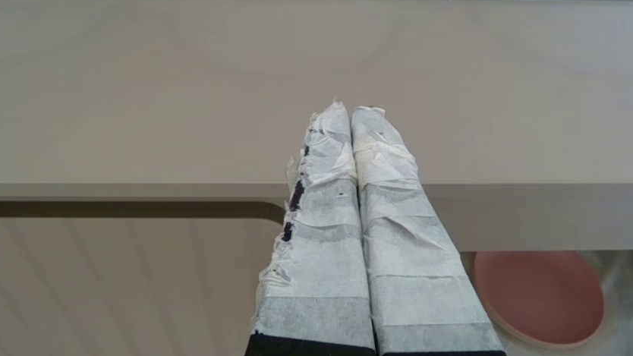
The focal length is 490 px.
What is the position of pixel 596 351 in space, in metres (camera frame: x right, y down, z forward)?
(0.400, 0.247, 0.714)

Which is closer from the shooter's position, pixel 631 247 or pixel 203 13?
pixel 631 247

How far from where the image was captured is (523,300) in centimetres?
75.3

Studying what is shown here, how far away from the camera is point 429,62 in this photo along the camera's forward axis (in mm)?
440

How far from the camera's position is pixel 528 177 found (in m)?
0.349

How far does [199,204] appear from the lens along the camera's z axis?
0.347 metres

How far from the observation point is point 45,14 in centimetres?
47.1

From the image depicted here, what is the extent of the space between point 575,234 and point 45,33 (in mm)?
499

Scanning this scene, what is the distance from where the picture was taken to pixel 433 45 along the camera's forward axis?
1.507ft

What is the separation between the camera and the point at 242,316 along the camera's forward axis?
459 millimetres

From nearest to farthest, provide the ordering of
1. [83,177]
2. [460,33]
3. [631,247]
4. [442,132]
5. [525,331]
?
[83,177], [442,132], [631,247], [460,33], [525,331]

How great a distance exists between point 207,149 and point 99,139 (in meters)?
0.081

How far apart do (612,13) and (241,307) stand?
486mm

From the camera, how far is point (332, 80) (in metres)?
0.417

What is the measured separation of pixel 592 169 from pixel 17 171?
16.08 inches

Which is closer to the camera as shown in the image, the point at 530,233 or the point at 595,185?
the point at 595,185

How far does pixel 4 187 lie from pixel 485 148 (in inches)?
13.47

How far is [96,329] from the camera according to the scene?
0.465 m

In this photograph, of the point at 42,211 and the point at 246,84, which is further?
the point at 246,84

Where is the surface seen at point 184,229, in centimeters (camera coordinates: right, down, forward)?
(-9.6, 3.7, 36.0)

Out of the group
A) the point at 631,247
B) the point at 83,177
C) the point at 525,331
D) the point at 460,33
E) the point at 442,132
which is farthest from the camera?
the point at 525,331

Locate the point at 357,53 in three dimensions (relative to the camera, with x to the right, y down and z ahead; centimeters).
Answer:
(3.8, -11.4, 44.4)

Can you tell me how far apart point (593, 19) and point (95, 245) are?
0.524m
